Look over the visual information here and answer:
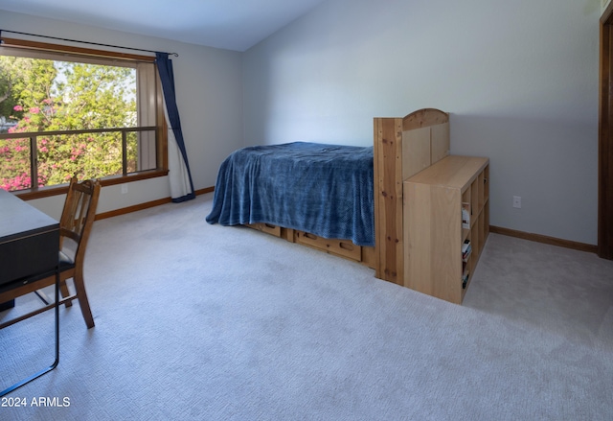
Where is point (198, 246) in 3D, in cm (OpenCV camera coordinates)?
(-95, 32, 326)

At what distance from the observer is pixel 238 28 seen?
4.64 metres

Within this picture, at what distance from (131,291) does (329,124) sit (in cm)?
309

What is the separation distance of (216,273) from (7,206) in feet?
4.25

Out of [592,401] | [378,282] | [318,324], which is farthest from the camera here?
[378,282]

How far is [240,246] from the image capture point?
129 inches

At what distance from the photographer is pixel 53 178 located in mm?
3891

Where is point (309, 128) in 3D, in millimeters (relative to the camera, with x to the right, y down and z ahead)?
(44, -1077, 4891)

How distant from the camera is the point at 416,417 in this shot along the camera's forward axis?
4.60ft

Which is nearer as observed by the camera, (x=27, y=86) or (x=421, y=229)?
(x=421, y=229)

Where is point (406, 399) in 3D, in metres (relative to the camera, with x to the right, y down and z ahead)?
(0.40, 0.76, 1.49)

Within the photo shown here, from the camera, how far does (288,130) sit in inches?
203

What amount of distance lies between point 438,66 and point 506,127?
0.89 metres

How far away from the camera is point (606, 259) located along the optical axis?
112 inches

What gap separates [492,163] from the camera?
343 centimetres

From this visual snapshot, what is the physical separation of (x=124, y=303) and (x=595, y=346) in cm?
257

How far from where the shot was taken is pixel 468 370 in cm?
165

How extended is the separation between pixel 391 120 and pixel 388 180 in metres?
0.39

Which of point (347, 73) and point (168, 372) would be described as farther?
point (347, 73)

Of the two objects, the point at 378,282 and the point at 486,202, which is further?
the point at 486,202

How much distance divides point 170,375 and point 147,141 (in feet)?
12.2

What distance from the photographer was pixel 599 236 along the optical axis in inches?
114

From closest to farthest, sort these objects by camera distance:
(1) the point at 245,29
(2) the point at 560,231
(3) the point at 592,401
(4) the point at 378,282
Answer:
(3) the point at 592,401 → (4) the point at 378,282 → (2) the point at 560,231 → (1) the point at 245,29
